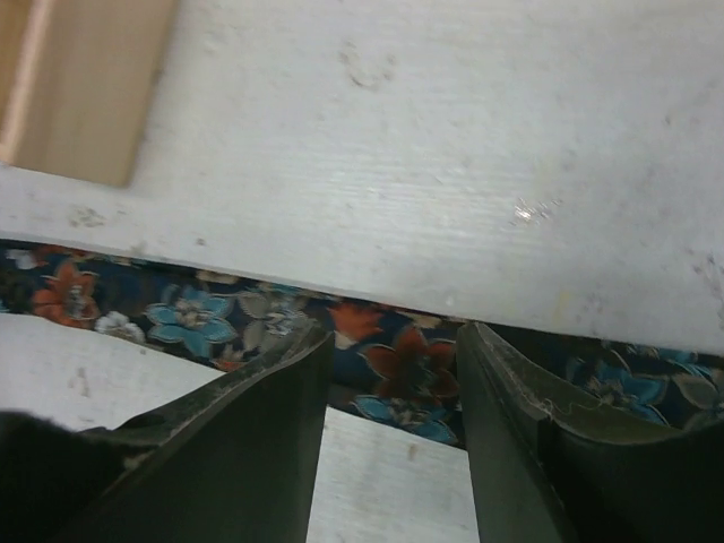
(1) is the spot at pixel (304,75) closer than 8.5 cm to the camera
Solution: no
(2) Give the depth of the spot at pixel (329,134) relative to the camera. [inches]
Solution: 8.0 in
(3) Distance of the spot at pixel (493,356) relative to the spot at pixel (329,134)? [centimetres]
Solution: 12.9 cm
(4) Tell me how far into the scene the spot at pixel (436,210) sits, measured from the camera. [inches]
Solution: 7.4 in
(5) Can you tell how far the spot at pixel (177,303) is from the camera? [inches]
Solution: 8.2 in
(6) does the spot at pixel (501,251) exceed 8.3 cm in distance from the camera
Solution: yes
